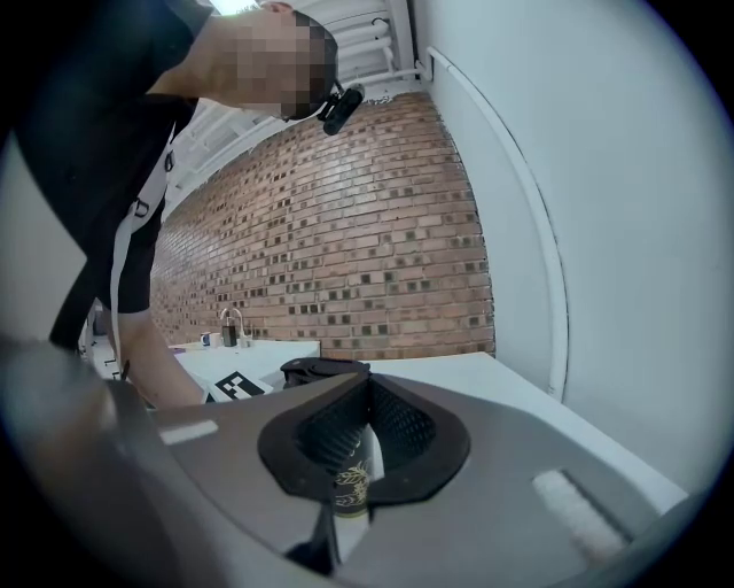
Prompt: what is distance of point (257, 232) to the camera
(Unit: millimetres) Just the number.
Response: 997

Prompt: As seen in the photo, which lies farther from the camera: point (218, 258) or point (376, 347)?
Response: point (218, 258)

Prompt: Less than 800 mm between the lens and point (460, 381)?
Response: Yep.

Prompt: Checking: how far is point (240, 194) from my camera right now? (Unit: millimetres) Just the number.
Response: 1087

